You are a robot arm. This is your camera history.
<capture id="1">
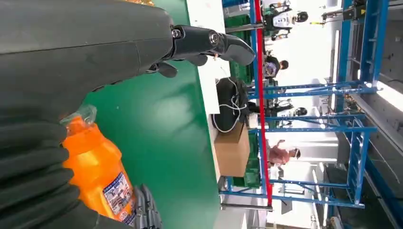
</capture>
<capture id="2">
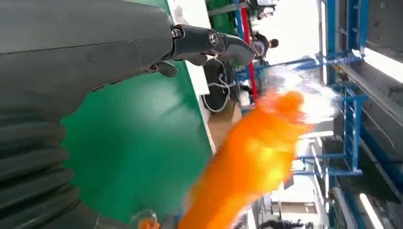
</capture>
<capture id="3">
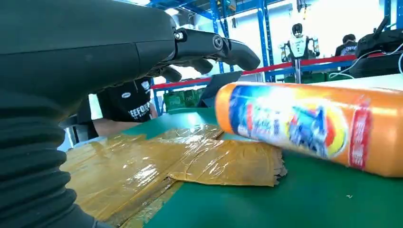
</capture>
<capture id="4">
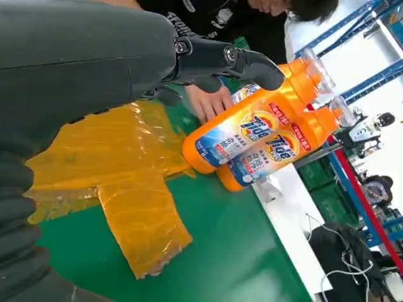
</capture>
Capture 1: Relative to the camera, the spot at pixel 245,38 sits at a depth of 2.5 metres.
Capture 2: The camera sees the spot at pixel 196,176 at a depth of 0.8 metres.
